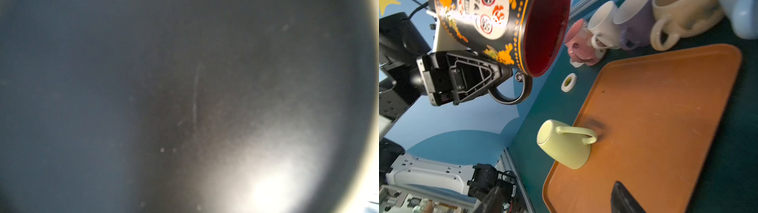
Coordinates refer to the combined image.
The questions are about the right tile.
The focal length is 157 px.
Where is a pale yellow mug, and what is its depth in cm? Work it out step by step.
Pixel: (565, 143)
Edge pixels: (539, 129), (589, 153)
Size in the image = √((589 − 539)² + (153 − 129)²) = 55 px
Real size ≈ 12.2 cm
Depth = focal length × real size ÷ size in the image = 157 × 12.2 ÷ 55 = 34.8 cm
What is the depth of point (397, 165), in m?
0.394
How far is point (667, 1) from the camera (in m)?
0.299
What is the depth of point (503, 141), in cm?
81.0
